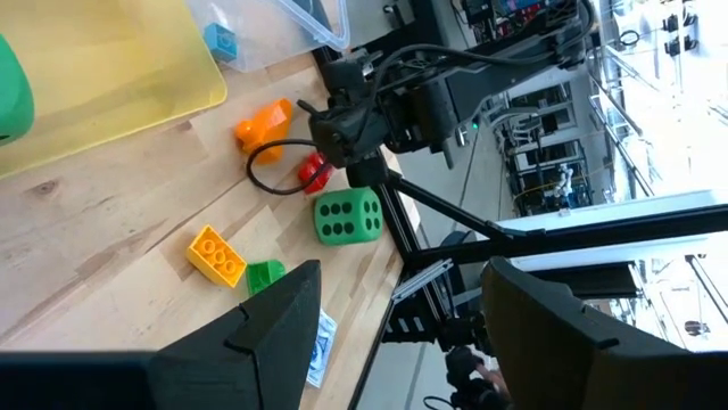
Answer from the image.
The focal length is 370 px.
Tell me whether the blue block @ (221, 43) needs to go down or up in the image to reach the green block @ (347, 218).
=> Down.
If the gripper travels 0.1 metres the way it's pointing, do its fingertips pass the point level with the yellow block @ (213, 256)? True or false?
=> False.
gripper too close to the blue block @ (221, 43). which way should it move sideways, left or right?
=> Right.
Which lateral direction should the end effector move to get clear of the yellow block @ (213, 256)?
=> Right.
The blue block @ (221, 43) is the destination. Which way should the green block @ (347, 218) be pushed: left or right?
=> Left.
